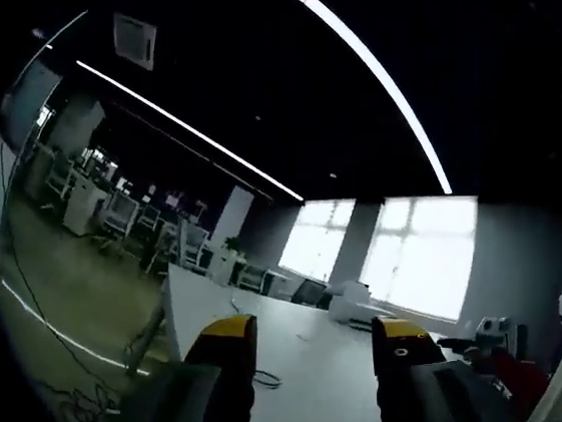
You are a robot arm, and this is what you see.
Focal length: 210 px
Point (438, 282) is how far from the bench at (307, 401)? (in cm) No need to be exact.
278 cm
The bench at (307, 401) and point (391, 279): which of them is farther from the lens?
point (391, 279)
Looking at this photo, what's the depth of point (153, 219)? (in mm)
4467 mm
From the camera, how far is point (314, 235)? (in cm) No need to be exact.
453 cm
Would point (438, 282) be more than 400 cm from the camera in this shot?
no
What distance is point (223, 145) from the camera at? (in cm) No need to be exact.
397 cm
